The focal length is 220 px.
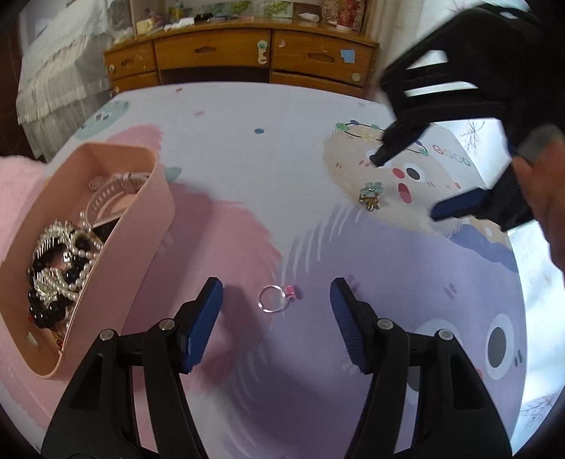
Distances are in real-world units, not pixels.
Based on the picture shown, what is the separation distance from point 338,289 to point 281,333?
0.044 m

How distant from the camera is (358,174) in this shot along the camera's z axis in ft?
0.642

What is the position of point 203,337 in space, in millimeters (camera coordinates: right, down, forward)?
(-34, 47, 83)

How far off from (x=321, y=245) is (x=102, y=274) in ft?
0.461

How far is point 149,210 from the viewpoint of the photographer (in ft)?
0.394

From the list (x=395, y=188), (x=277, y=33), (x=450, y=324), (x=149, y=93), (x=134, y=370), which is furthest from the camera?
(x=277, y=33)

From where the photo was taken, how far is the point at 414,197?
187 millimetres

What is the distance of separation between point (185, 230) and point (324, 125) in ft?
0.632

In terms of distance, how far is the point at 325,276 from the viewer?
0.140m

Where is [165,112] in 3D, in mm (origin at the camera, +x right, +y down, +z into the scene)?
(-161, -159, 240)

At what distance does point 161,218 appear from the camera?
5.42 inches

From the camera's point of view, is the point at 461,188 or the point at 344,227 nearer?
the point at 344,227

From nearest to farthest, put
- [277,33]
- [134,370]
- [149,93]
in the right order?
[134,370] → [149,93] → [277,33]

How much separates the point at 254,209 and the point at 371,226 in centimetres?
9.3

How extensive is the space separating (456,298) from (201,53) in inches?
38.03

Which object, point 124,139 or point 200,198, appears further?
point 124,139

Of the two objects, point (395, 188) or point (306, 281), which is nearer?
point (306, 281)

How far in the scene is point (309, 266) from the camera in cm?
14.4

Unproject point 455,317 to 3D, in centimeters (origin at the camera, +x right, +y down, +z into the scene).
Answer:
(13.9, 7.2, 12.5)

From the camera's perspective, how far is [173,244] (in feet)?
0.472

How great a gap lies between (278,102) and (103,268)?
27.4cm

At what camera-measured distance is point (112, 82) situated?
0.672 metres

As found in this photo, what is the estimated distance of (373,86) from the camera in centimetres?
57.6
